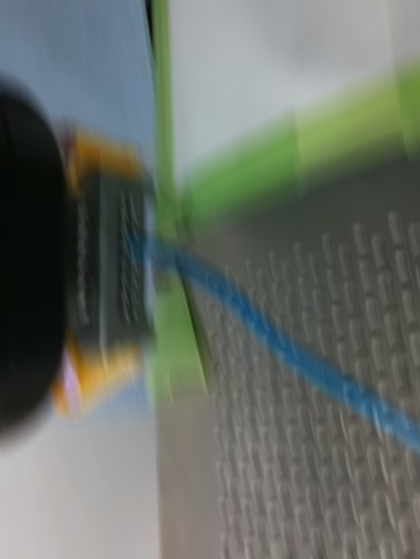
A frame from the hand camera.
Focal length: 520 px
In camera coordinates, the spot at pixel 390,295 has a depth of 26.5 cm.
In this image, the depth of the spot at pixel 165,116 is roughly 44.9 cm.
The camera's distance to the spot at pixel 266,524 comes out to 30.9 cm.
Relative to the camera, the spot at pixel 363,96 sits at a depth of 29.1 cm.
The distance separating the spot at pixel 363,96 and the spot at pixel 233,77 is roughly 12.4 cm.
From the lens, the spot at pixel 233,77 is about 38.3 cm away.
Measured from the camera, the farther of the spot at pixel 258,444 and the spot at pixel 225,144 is the spot at pixel 225,144.
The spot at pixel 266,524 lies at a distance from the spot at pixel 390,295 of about 14.9 cm.
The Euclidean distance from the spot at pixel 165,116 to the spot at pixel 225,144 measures 9.6 cm.
